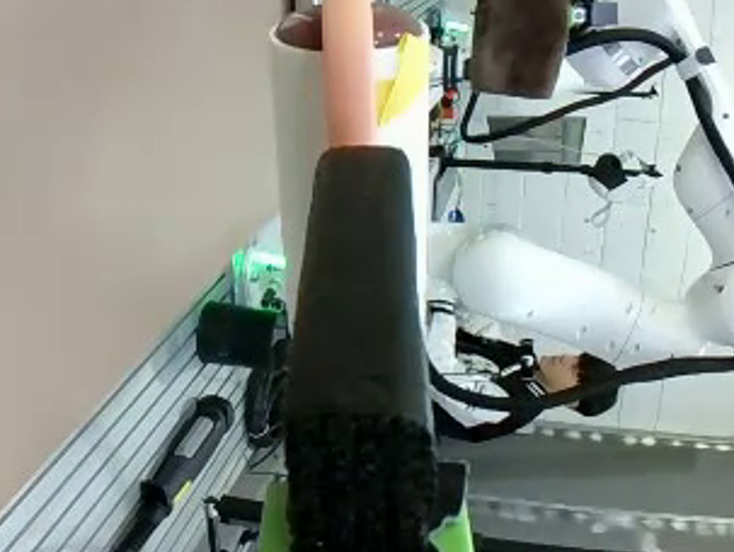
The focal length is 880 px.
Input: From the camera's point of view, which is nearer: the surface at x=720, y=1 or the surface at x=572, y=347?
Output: the surface at x=572, y=347
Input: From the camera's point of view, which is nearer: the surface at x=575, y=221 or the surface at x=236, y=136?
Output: the surface at x=236, y=136
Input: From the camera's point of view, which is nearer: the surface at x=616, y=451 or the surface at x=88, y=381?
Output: the surface at x=88, y=381
